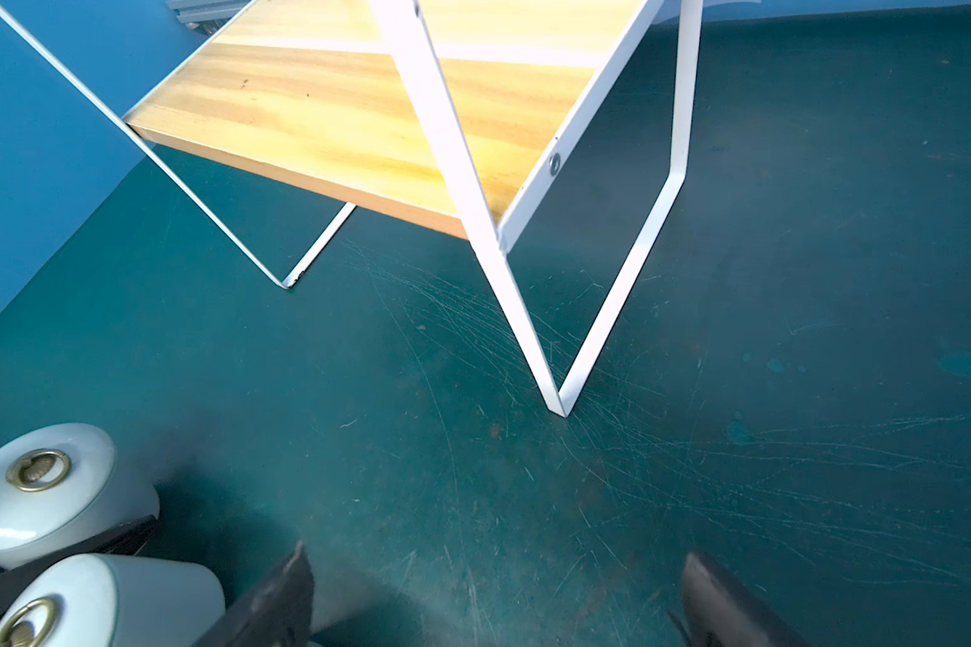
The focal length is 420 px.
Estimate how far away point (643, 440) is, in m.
0.251
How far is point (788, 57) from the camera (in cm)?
36.7
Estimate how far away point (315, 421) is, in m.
0.322
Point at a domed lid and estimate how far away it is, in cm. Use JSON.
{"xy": [48, 645], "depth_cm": 19.3}
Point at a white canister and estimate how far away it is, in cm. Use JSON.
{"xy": [53, 490], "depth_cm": 25.2}
